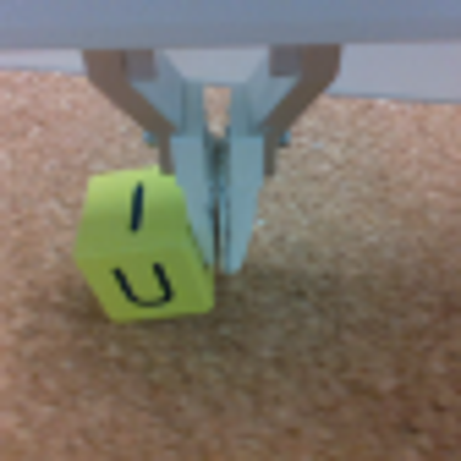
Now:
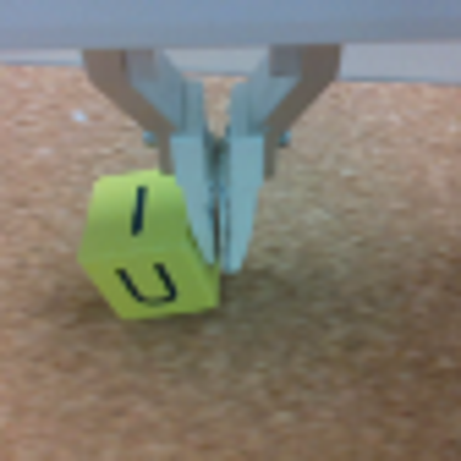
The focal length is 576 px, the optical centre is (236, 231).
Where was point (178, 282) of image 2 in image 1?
moved
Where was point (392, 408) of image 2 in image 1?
[32, 393]
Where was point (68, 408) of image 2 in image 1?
out of view
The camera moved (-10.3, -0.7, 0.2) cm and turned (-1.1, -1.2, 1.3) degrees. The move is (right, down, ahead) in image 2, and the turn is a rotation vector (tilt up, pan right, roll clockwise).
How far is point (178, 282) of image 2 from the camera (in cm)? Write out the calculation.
Same point in image 1: it moved, so can't triangulate
Depth ≈ 19.3 cm
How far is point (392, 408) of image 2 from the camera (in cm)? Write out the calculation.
Same point in image 1: (32, 393)
Lens distortion: small
Without the rotation = (32, 393) rotated by (1.1, 1.2, -1.3) degrees = (50, 384)
Parallax in x = 50 − 392 = -342 px
Pixels from centre = 50 − 236 = -186 px
Depth = (focal length × move right − pixels from centre × move ahead) ÷ parallax = (576 × (-10.3) − (-186) × 0.2) ÷ (-342) = (-5932.8 − (-37.2)) ÷ (-342) = -5895.6 ÷ (-342) = 17.2 cm
